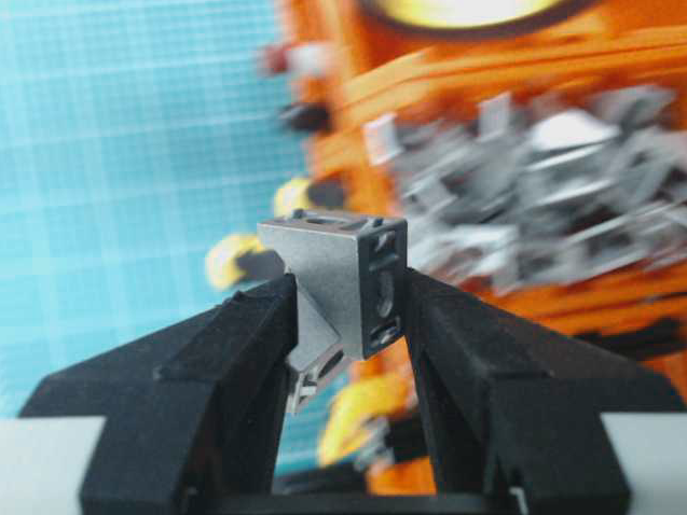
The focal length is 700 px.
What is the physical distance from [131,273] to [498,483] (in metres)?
0.469

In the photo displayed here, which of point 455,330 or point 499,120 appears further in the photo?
point 499,120

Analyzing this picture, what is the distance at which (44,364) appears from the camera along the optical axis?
0.511 meters

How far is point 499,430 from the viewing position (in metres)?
0.084

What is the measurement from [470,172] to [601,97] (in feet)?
0.234

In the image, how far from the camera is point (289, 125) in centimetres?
38.5

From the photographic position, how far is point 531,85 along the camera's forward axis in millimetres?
303

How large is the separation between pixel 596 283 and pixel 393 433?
110 mm

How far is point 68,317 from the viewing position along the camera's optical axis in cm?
51.5

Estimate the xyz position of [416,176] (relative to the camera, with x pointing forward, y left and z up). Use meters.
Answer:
(0.316, -0.033, 0.037)

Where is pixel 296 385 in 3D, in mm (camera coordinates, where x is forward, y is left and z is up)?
(144, 10, -26)

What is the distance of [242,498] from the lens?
77 mm

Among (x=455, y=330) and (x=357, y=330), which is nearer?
(x=455, y=330)

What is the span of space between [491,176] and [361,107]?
0.064 meters

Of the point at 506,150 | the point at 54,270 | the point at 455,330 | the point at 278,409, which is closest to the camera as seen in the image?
the point at 455,330

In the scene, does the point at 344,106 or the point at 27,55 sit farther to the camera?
the point at 27,55

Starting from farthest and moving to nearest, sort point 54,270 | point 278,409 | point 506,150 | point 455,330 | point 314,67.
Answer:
point 54,270
point 314,67
point 506,150
point 278,409
point 455,330

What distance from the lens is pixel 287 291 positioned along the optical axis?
136mm

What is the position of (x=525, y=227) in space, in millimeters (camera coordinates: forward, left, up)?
(303, -79, 13)

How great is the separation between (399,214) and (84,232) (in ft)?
0.982

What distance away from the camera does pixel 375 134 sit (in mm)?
305

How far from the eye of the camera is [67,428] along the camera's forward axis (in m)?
0.077

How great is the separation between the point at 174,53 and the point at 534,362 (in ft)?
1.631
